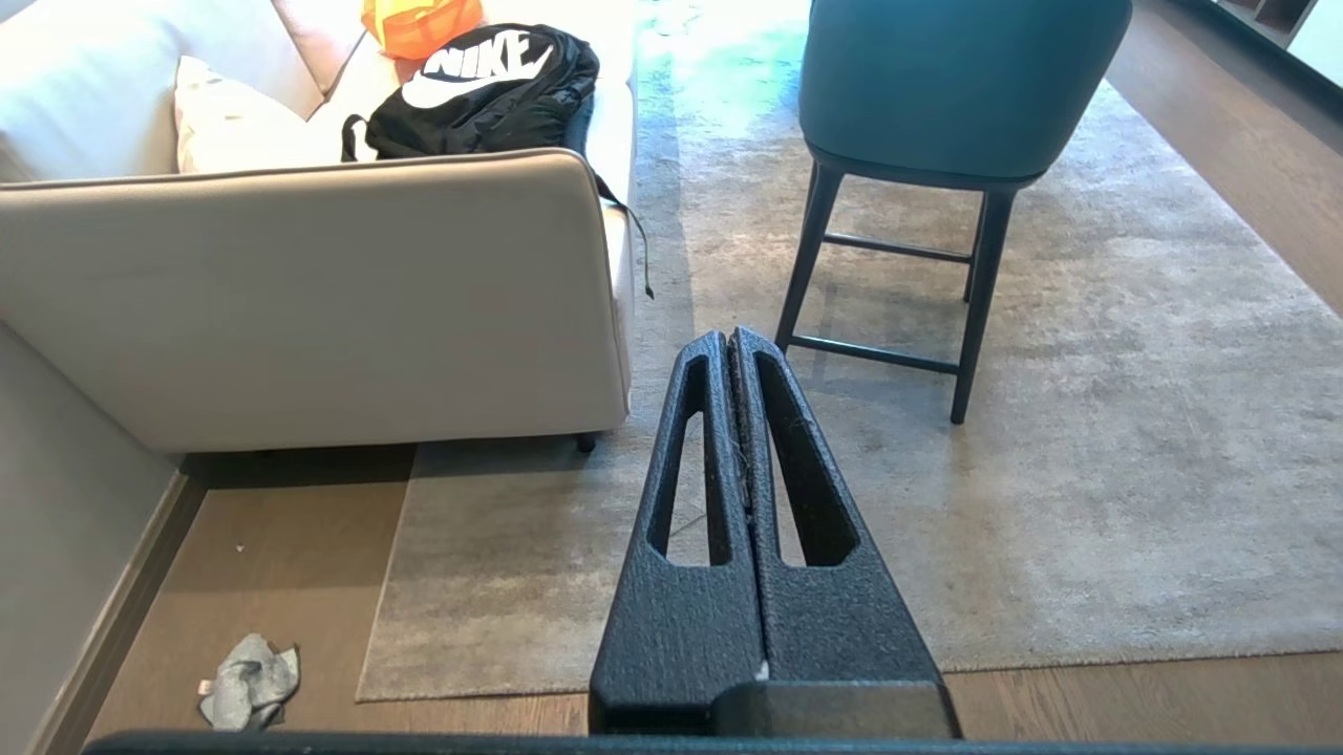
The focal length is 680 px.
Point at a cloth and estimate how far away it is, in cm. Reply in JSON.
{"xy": [254, 685], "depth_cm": 102.3}
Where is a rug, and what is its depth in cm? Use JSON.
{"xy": [1107, 525], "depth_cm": 117.0}
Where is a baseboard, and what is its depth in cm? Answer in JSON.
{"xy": [86, 698], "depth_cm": 103.2}
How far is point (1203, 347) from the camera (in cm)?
141.5
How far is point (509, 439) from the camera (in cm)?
133.4
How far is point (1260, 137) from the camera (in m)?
1.916
